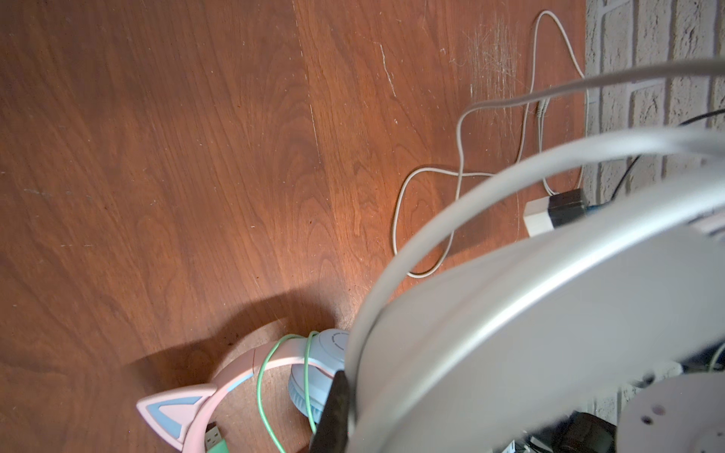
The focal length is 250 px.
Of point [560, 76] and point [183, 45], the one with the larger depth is point [560, 76].
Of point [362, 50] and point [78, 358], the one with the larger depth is point [362, 50].
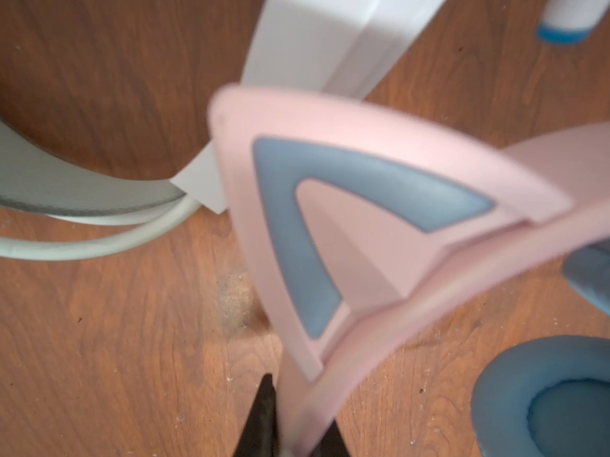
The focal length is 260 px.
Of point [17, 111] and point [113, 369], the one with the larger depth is point [113, 369].
